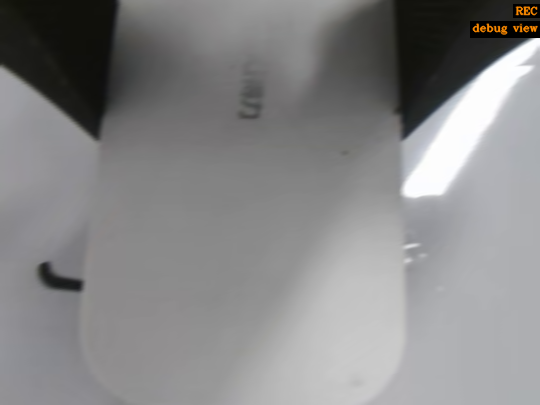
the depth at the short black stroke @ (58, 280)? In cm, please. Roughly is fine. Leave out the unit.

16

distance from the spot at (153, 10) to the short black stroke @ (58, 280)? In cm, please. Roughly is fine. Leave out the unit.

9

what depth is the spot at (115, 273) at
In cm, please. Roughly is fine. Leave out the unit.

9

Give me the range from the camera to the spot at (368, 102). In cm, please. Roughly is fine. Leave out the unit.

10

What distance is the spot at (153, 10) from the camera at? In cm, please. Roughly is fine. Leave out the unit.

11

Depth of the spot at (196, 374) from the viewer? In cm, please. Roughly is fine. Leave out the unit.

9

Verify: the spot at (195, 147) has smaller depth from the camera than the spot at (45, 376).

yes

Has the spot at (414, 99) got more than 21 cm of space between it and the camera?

no

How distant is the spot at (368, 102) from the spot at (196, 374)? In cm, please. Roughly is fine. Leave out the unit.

6

